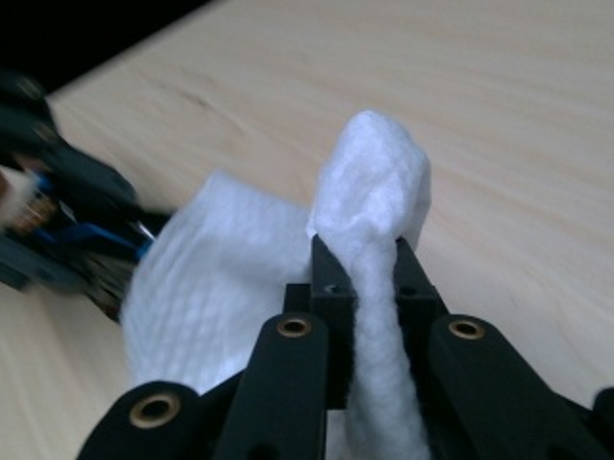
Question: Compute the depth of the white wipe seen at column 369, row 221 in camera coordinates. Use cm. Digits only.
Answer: 9.4

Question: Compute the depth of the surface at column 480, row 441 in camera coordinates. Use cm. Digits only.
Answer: 4.8

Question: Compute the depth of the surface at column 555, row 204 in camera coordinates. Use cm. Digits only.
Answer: 17.1

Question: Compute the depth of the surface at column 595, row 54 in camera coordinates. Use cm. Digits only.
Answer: 23.0

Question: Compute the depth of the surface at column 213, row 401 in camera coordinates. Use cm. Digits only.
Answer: 6.1

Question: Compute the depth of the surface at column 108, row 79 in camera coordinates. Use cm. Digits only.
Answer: 41.6

